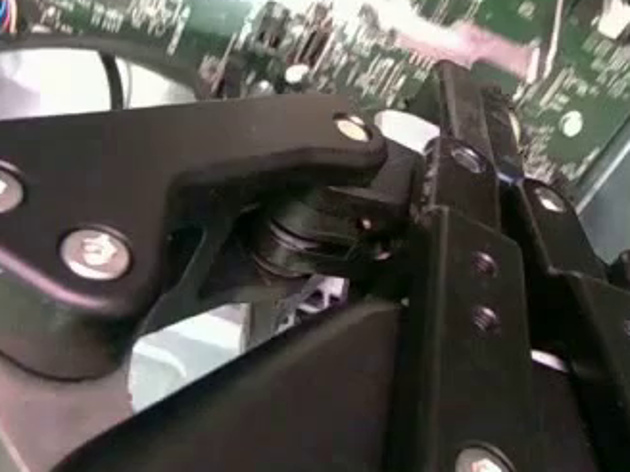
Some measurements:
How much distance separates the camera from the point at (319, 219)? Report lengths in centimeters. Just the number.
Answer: 10.8
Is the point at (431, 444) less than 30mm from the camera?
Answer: no
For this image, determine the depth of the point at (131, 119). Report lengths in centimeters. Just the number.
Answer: 9.1
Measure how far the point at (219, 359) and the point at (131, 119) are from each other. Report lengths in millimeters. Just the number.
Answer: 114
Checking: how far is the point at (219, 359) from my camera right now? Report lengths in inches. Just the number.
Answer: 7.7
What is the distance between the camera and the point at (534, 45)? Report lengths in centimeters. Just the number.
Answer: 22.7
